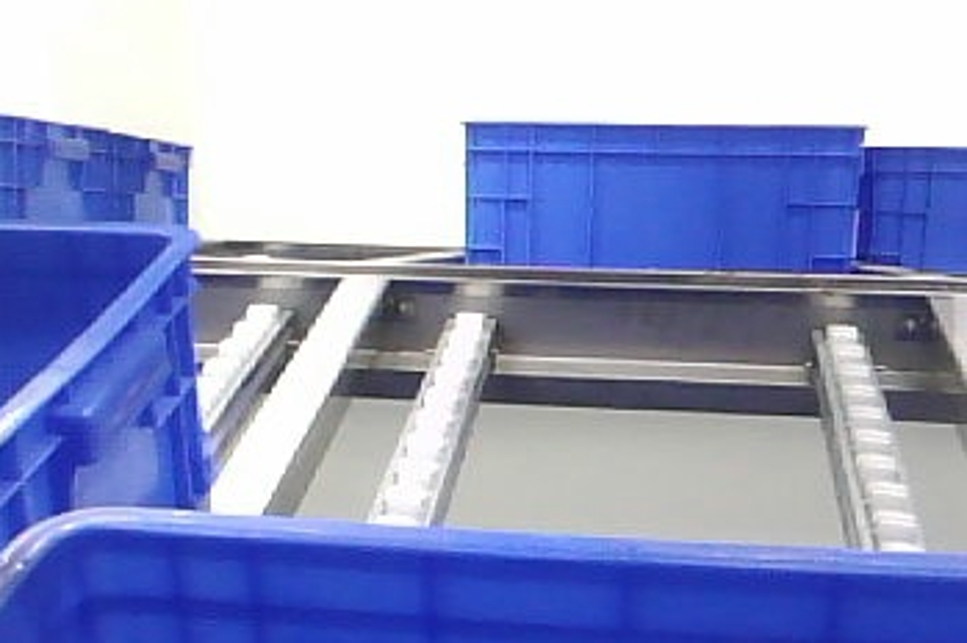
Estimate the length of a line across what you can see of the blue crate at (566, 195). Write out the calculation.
True span ≈ 41.2 cm
Opposite edges: (469, 196), (857, 196)
Span in the image = 857 - 469 = 388 px
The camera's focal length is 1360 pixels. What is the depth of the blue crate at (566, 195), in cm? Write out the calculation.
Distance = focal length · true span / span in the image = 1360 · 41.2 / 388 = 144.4 cm
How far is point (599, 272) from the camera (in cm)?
114.7
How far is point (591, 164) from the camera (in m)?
1.472
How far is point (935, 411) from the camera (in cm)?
109.4
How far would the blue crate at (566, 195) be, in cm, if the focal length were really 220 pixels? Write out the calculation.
Distance = focal length · true span / span in the image = 220 · 41.2 / 388 = 23.4 cm
